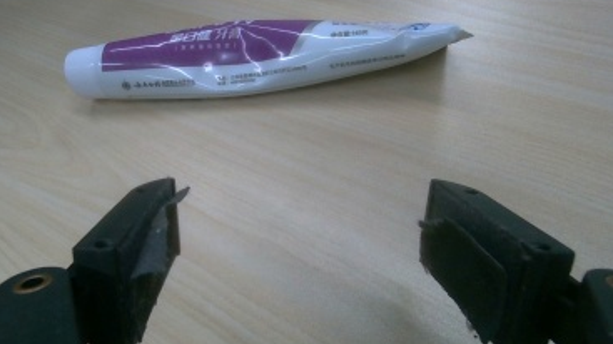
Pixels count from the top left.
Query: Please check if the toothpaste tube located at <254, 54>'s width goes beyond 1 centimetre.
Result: Yes.
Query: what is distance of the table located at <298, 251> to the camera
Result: Approximately 14.6 centimetres.
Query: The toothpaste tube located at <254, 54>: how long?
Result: Approximately 19.6 centimetres.
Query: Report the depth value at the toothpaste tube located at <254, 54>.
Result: Approximately 17.8 centimetres.
